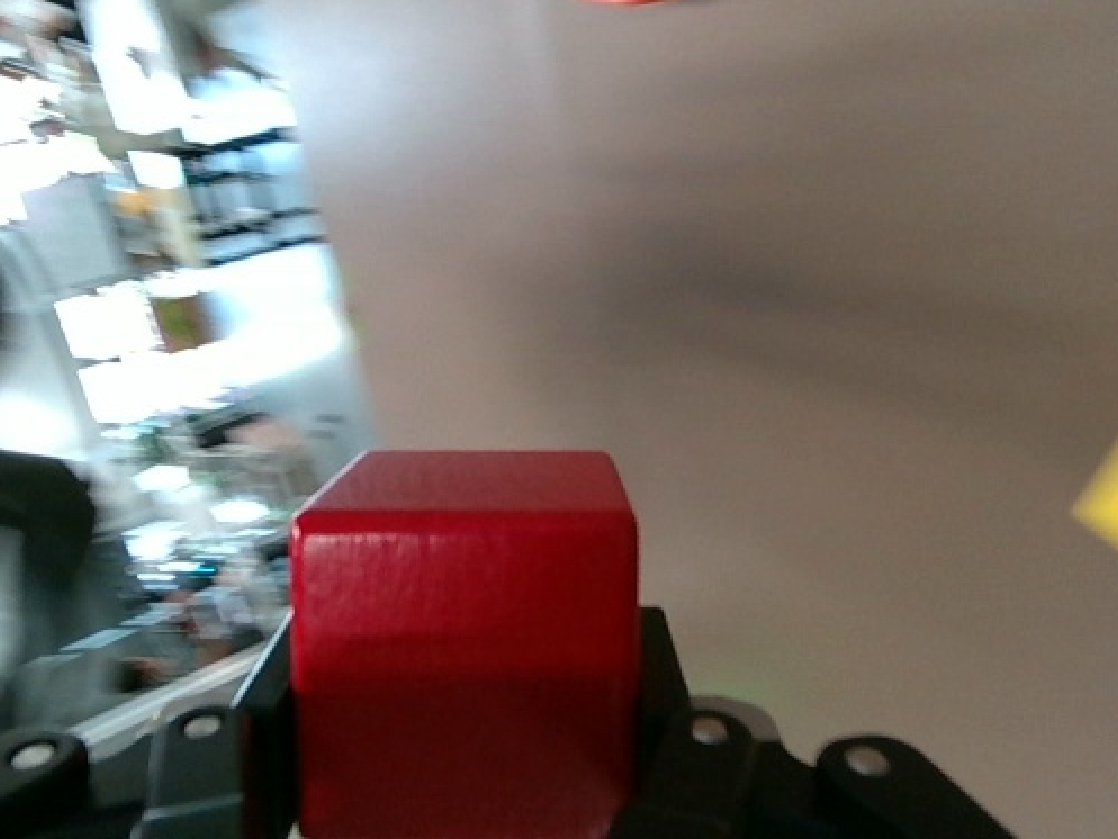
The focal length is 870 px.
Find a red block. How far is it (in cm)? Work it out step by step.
Pixel: (464, 581)
Edges: (293, 648), (637, 648)
Apparent span = 637 - 293 = 344 px
Real span: about 5.0 cm
Distance from the camera = focal length * real span / apparent span = 870 * 5.0 / 344 = 12.6 cm
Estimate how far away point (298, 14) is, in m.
1.074
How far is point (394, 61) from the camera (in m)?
0.850
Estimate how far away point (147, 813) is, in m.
0.097
